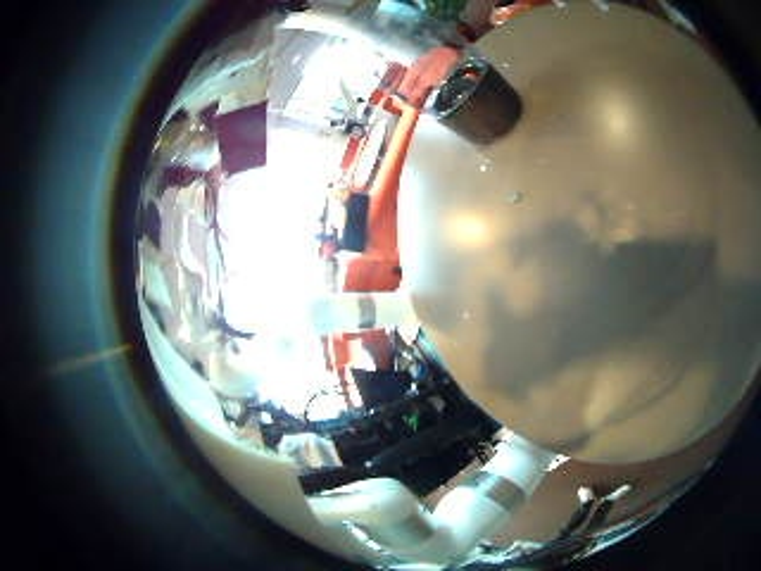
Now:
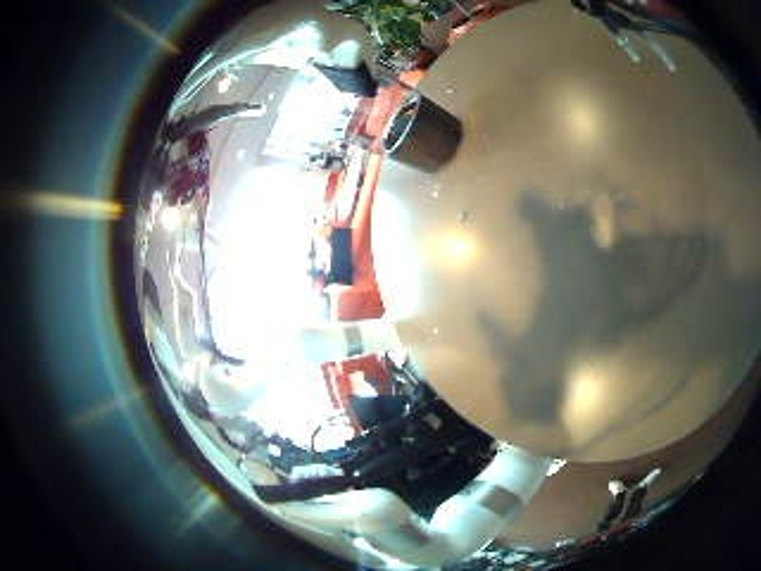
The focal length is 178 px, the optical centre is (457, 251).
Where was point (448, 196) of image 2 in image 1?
[497, 172]
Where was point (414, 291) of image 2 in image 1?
[443, 268]
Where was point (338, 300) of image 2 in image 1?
[347, 267]
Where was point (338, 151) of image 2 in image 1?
[360, 117]
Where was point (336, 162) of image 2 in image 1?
[357, 129]
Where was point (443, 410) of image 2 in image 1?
[452, 393]
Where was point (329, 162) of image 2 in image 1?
[349, 128]
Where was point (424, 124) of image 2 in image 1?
[488, 91]
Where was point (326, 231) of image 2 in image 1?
[343, 196]
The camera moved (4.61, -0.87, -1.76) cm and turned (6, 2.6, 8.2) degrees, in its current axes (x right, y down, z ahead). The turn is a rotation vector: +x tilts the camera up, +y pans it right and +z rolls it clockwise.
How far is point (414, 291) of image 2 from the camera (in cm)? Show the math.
Match in image 1: (443, 268)
Lens distortion: small
Without the rotation = (443, 268) rotated by (-6, -2.6, -8.2) degrees = (439, 290)
Shift in x = 439 - 414 = 25 px
Pixels from centre = 439 - 457 = -18 px
Depth = (focal length · move right - pixels from centre · move ahead) / shift = (178 · 4.61 - (-18) · (-1.76)) / 25 = (820.58 - 31.68) / 25 = 788.9 / 25 = 31.6 cm
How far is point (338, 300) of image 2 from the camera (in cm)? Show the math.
Match in image 1: (347, 267)
Lens distortion: too large to triangulate
Depth ≈ 126.7 cm
